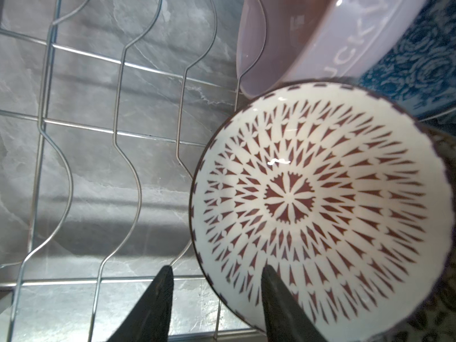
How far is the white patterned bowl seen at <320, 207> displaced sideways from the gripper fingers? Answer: Right: 6.7 centimetres.
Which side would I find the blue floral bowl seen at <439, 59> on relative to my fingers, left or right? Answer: Right.
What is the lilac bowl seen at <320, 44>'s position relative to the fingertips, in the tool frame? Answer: Right: 3.9 centimetres, up: 9.4 centimetres, forward: 2.5 centimetres.
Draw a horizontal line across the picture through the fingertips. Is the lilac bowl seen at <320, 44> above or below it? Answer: Above.
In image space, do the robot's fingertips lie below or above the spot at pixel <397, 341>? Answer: Above.
